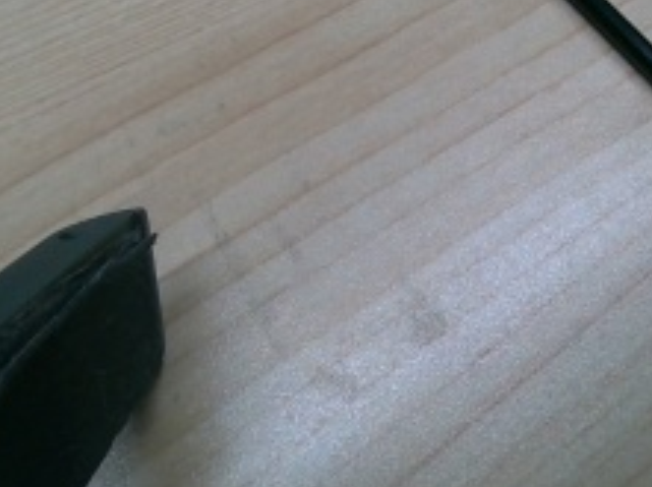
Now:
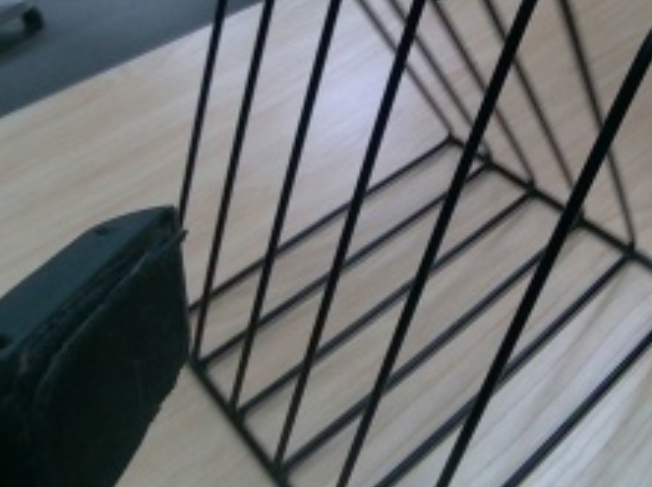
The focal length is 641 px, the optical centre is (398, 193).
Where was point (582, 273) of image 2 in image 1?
out of view
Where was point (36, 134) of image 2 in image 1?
out of view
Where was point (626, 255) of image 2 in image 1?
out of view
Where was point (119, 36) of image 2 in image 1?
out of view
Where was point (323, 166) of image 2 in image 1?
out of view
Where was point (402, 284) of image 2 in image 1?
out of view
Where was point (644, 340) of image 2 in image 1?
out of view
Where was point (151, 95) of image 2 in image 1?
out of view
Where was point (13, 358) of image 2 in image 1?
on the gripper
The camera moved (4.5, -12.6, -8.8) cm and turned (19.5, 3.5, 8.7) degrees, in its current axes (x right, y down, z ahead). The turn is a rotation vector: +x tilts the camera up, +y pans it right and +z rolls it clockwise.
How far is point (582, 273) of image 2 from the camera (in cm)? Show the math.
Same point in image 1: out of view, so can't triangulate
Depth by eye ≈ 30.4 cm
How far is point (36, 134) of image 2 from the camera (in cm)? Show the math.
Same point in image 1: out of view, so can't triangulate
Depth by eye ≈ 40.7 cm
